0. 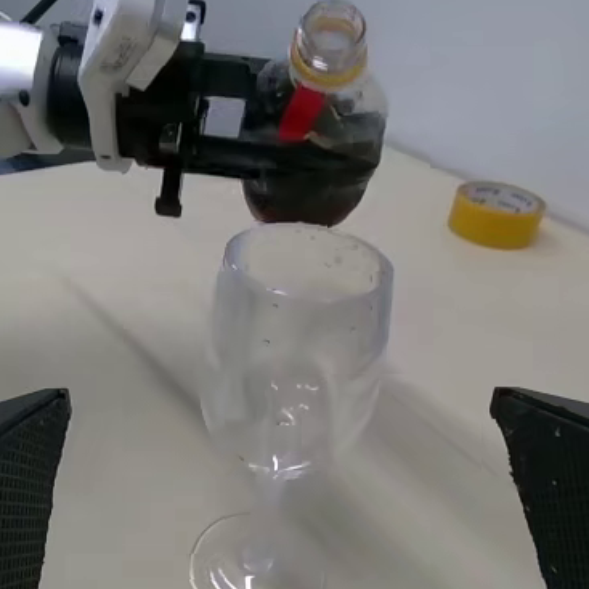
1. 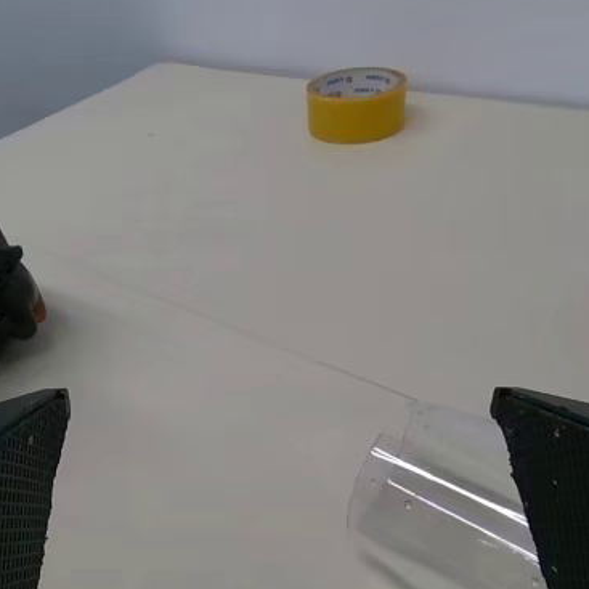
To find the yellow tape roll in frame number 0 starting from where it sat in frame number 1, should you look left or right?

right

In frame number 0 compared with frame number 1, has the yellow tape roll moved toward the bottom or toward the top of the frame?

toward the bottom

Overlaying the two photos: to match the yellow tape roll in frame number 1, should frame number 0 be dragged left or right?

left

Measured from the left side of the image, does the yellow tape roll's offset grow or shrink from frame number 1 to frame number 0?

grow

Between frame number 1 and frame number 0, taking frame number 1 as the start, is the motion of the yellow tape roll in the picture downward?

yes

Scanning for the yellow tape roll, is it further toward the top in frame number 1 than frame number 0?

yes

